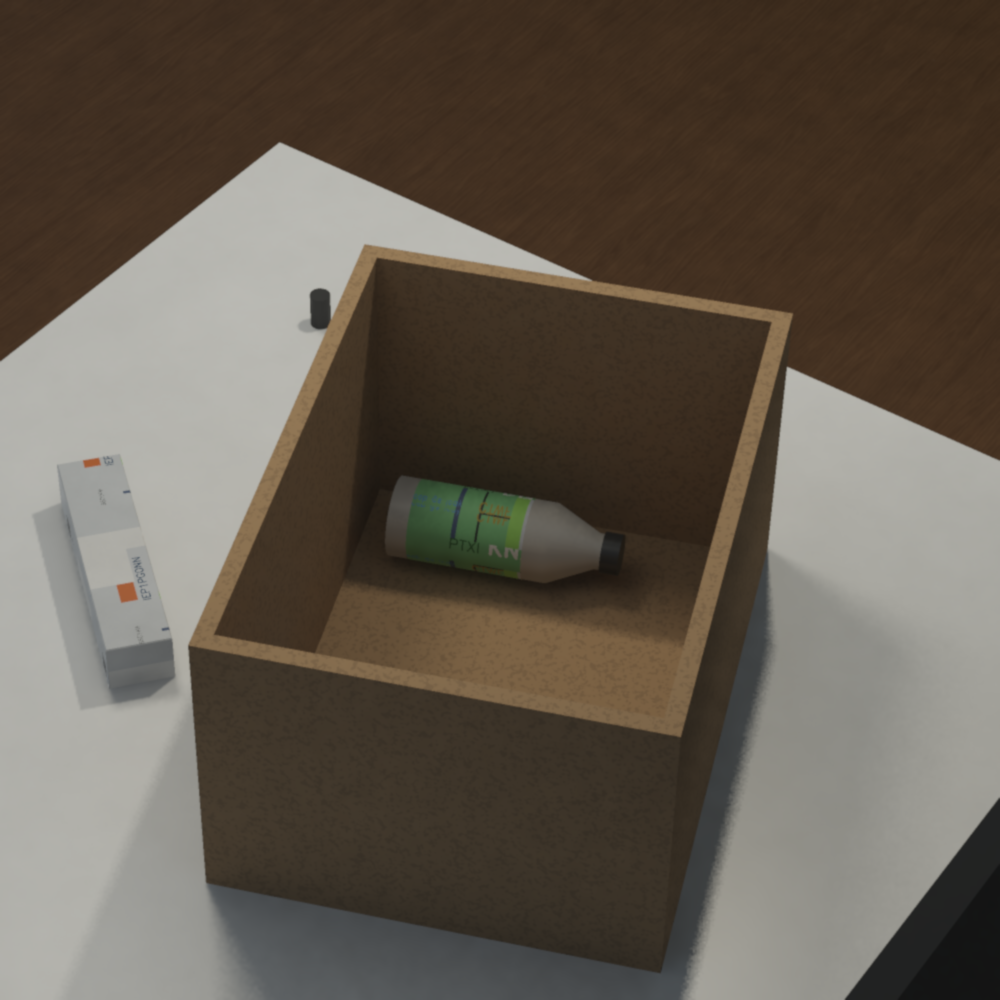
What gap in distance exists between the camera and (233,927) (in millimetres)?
1944

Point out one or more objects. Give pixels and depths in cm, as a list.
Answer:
- bottle (495, 533): 214.0 cm
- box (116, 572): 212.5 cm

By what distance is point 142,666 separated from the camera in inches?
82.23

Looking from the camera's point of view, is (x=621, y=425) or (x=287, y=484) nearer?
(x=287, y=484)

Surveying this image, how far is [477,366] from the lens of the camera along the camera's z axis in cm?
214.1

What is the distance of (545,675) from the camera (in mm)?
2108

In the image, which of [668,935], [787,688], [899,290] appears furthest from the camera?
[899,290]

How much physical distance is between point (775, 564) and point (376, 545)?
0.288 m

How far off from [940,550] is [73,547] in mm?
626

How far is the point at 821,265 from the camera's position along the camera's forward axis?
3.740 m

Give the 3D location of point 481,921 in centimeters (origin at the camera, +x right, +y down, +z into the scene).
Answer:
(-1.2, 26.7, 193.0)

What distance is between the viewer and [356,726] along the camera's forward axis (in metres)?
1.834

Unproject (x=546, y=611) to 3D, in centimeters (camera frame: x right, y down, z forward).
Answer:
(3.3, 7.9, 215.3)

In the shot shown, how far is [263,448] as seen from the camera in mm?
2279

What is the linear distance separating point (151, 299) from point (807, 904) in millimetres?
770

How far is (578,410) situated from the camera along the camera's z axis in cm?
214.6

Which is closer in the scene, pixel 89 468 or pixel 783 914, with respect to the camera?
pixel 783 914

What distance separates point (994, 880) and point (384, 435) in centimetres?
83.9
